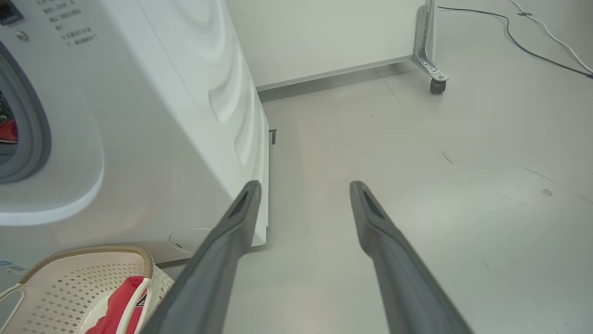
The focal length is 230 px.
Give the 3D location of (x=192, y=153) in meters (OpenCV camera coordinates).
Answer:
(-0.123, -0.038, 0.271)

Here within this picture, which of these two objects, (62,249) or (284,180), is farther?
(284,180)

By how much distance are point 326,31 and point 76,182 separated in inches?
29.17

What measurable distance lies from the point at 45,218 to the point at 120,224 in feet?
0.36

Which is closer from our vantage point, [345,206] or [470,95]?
[345,206]

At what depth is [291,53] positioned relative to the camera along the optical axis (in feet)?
2.43

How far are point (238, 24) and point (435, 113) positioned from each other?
0.64 meters

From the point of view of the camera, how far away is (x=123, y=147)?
0.836 feet

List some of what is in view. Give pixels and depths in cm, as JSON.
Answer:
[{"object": "big white front-loading washing machine", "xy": [162, 115], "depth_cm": 23.4}]

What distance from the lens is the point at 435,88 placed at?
689 millimetres

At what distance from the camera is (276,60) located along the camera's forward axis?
0.75 meters

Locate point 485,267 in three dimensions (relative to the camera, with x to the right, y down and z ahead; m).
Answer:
(0.306, 0.133, 0.352)

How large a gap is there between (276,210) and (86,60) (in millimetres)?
403

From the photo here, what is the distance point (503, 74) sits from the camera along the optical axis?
70.1 cm

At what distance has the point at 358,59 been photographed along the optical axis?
0.76 meters

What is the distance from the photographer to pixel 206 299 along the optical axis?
2.33 inches

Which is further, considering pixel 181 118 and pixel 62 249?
pixel 62 249

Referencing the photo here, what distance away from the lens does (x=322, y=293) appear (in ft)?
1.25
